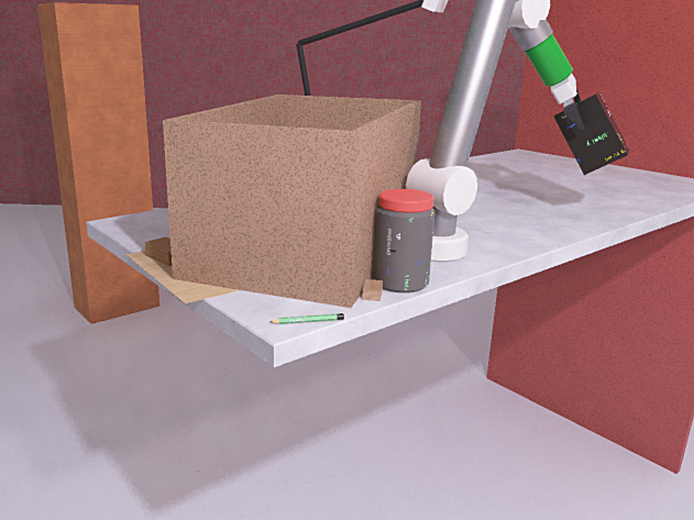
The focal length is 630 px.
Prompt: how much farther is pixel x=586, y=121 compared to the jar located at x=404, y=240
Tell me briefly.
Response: Pixel x=586, y=121 is 31.0 centimeters farther back.

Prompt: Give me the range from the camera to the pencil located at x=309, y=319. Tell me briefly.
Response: It's about 75.6 centimeters away.

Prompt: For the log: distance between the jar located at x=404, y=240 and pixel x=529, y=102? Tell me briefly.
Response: About 122.0 centimeters.

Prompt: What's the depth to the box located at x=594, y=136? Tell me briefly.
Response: Looks like 113.6 centimeters.

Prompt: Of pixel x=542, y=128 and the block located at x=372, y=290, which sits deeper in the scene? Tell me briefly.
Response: Farther: pixel x=542, y=128

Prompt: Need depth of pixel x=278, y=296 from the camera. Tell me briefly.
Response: About 82.9 centimeters from the camera.

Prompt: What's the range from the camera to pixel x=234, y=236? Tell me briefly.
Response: 82.0 centimeters.

